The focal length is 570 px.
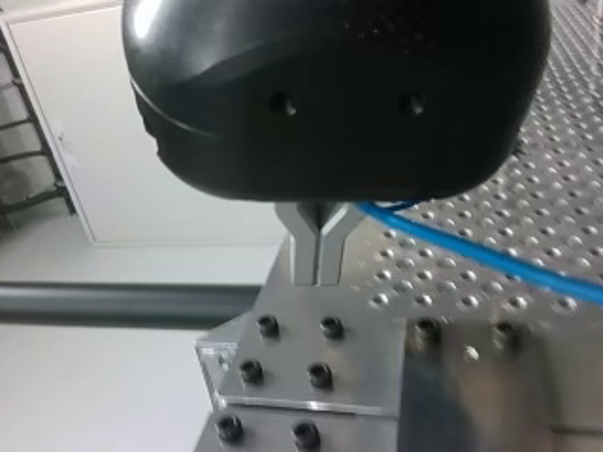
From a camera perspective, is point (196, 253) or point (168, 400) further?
point (196, 253)

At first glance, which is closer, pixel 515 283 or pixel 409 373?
pixel 409 373

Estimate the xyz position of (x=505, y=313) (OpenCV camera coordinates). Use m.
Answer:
(0.089, 0.038, 0.254)

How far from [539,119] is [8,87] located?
1798 mm

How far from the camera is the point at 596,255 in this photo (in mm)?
286

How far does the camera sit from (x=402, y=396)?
0.216 meters

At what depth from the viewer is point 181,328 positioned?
1.153 feet

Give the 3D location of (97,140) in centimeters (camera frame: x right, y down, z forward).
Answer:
(-57.8, -24.3, 160.5)

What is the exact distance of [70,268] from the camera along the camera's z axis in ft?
5.618

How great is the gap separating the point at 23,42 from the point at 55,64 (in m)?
0.096

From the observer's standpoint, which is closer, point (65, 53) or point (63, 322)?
point (63, 322)

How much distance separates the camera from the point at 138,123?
5.070 ft

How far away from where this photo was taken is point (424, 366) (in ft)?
0.746

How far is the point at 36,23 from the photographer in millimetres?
1448

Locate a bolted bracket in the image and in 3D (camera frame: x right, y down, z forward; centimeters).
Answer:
(358,377), at (2.3, 6.2, 23.2)

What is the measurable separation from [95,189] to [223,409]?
5.236ft

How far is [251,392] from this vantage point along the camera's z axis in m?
0.231

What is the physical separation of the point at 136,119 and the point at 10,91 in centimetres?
56.9
